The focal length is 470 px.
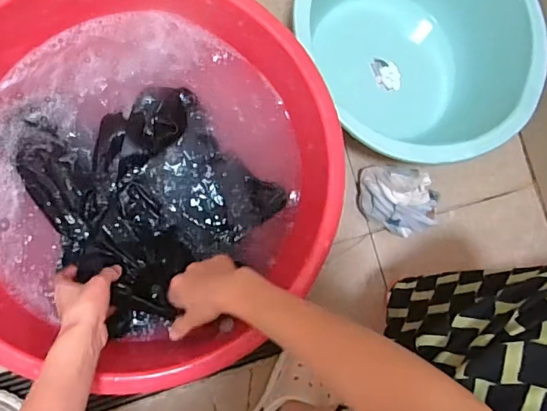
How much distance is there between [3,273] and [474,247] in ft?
2.389

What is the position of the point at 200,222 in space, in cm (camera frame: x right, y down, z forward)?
(-10.1, 2.2, 64.5)

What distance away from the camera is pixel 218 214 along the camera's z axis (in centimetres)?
65.3

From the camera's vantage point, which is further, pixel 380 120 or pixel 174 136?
pixel 380 120

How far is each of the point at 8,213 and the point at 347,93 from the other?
1.827 feet

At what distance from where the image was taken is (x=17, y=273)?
23.78 inches

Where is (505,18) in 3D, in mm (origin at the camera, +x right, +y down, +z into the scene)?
(352, -285, 699)

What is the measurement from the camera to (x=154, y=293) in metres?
0.593

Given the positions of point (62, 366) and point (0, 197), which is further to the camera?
point (0, 197)

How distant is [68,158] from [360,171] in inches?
17.60

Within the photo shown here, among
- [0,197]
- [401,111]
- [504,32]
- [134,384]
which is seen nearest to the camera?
[134,384]

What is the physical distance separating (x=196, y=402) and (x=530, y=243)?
2.049 ft

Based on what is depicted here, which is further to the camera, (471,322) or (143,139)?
(143,139)

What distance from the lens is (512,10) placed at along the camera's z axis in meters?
0.689

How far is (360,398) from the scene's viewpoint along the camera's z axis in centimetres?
39.8

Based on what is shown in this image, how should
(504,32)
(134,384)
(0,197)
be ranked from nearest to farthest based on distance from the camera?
(134,384), (0,197), (504,32)

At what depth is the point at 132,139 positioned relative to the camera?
2.052 ft

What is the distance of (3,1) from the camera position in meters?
0.513

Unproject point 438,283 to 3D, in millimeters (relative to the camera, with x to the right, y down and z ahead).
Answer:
(203, 95, 590)

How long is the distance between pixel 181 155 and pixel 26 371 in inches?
12.29

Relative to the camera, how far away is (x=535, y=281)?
442 millimetres

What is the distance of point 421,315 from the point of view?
1.914 ft

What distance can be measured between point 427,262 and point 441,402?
0.472 metres
